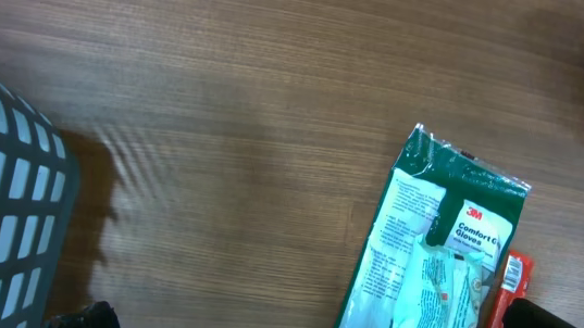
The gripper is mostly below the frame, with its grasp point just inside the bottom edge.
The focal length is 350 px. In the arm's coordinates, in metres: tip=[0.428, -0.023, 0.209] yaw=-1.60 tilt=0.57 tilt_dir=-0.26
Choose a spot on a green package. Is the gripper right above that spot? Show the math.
Green package: at (452, 201)
Where the gripper would land: (282, 259)
Error right in the image ≈ 0.155 m
Error up in the image ≈ 0.054 m
Image right, in the arm's axes = (cos(yaw), sin(yaw)) = (cos(-1.60), sin(-1.60)) = (-0.029, -1.000)
Image up, in the arm's axes = (-sin(yaw), cos(yaw)) = (1.000, -0.029)
Move = error right × image right + error up × image up = 0.155 × (-0.029, -1.000) + 0.054 × (1.000, -0.029) = (0.050, -0.157) m
New position = tip + move = (0.428, -0.023) + (0.050, -0.157) = (0.478, -0.180) m
Distance to move = √(0.050² + (-0.157)²) = 0.165 m
Lined up (within 0.02 m)? 0.165 ≥ 0.02, so no
